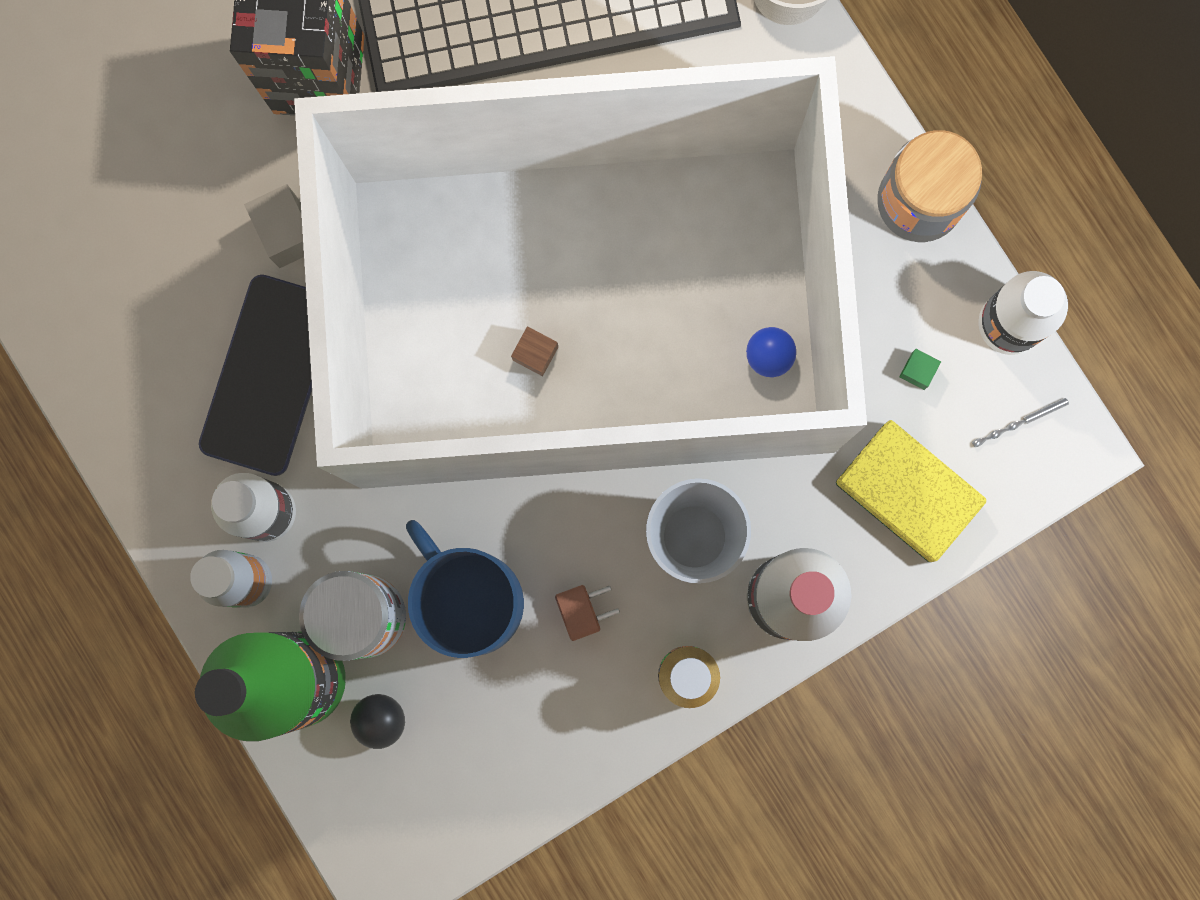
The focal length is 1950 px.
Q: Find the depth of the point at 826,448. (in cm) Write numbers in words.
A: one hundred fifty-one centimetres
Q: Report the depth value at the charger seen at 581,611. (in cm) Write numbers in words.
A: one hundred fifty-three centimetres
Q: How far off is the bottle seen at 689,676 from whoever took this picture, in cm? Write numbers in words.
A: one hundred forty-five centimetres
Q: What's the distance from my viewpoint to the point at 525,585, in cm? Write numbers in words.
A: one hundred fifty-six centimetres
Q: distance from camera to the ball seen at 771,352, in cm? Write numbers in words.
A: one hundred fifty-three centimetres
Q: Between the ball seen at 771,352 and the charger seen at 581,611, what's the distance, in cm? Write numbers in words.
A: twenty-five centimetres
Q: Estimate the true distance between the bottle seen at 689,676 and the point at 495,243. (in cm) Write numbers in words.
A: thirty-nine centimetres
